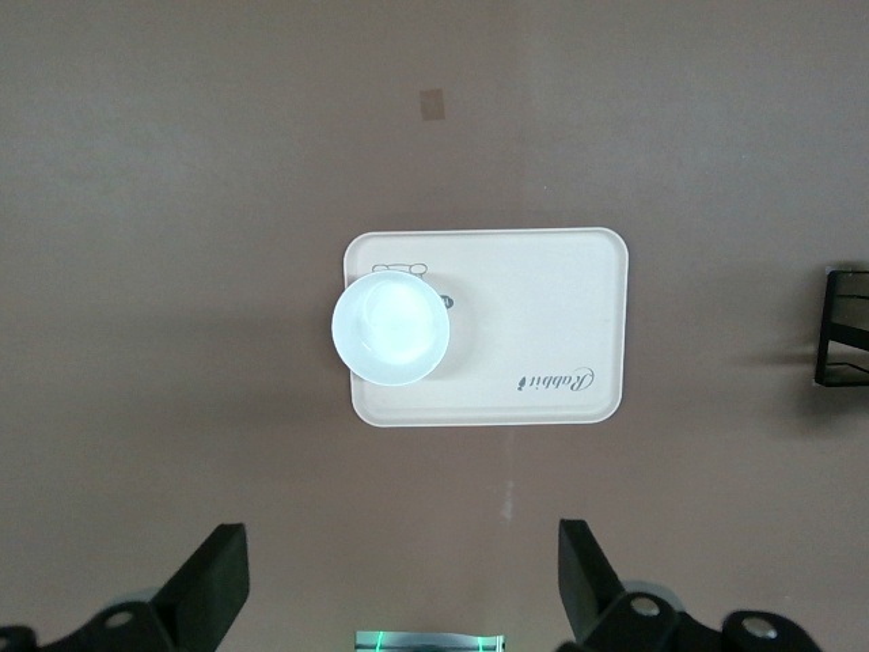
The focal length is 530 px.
(1) Up or down, in the image from the gripper's camera, to point the fingers at the white bowl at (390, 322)?
Solution: up
(2) How far does the hand need to go straight ahead to be even with the white bowl in mm?
Solution: around 412 millimeters
(3) The white bowl, left or right of the fingertips, and how much in mm?
Solution: left 43 millimeters
